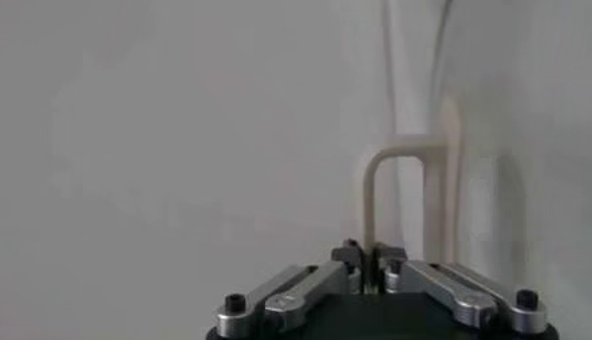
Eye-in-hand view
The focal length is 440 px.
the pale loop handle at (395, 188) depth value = 0.57 m
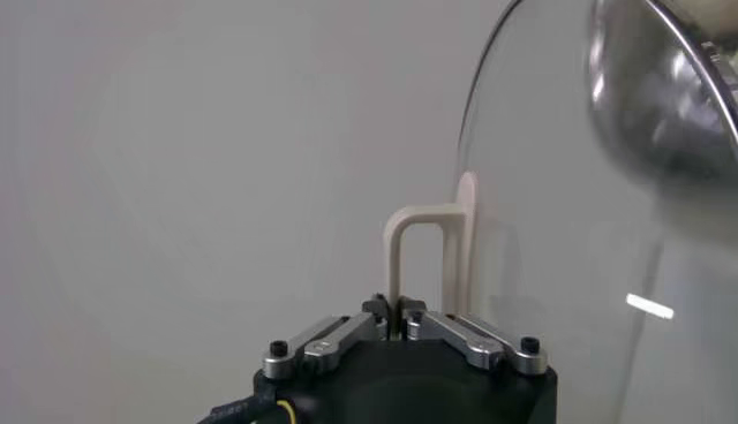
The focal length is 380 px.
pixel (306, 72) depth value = 0.53 m
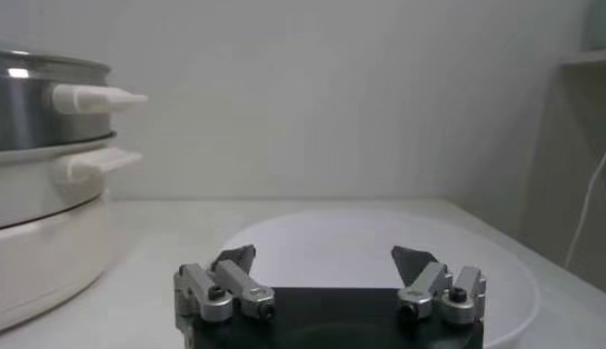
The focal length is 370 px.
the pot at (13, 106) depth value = 0.29 m
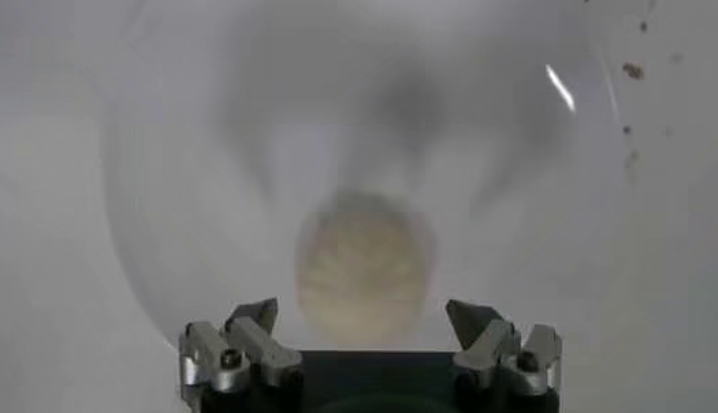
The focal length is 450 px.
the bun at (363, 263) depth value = 0.31 m
